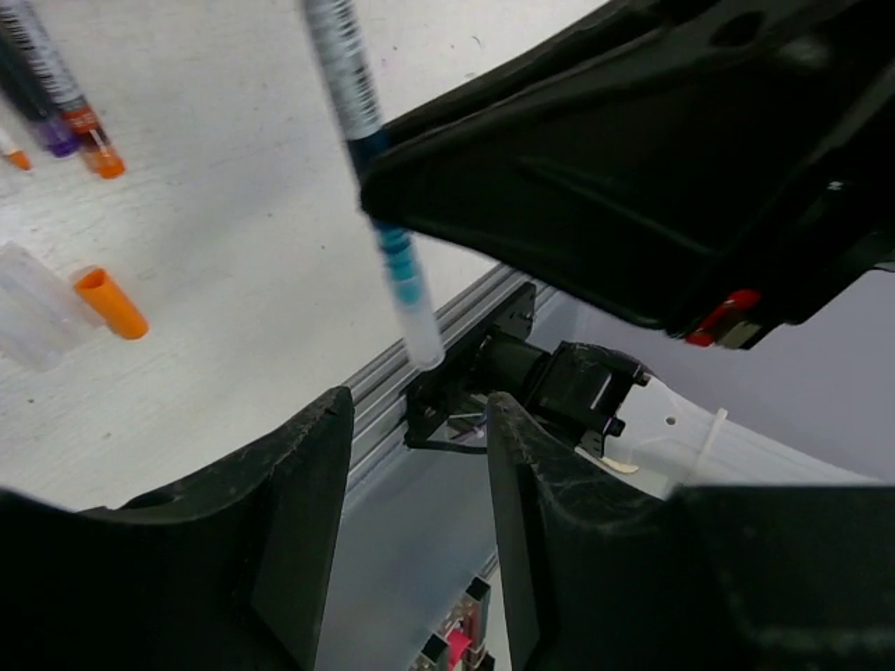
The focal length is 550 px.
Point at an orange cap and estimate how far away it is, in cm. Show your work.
Position in the image: (98, 287)
Edge pixels: (85, 275), (141, 334)
Apparent size = √((141 - 85)² + (334 - 275)²) = 81 px
Real size ≈ 3.1 cm
Depth = focal length × real size / apparent size = 550 × 3.1 / 81 = 21.0 cm
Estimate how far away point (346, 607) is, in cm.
51.4
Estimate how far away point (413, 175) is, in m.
0.116
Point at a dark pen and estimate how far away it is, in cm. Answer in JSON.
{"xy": [42, 118], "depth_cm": 17.4}
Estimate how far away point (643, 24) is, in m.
0.115
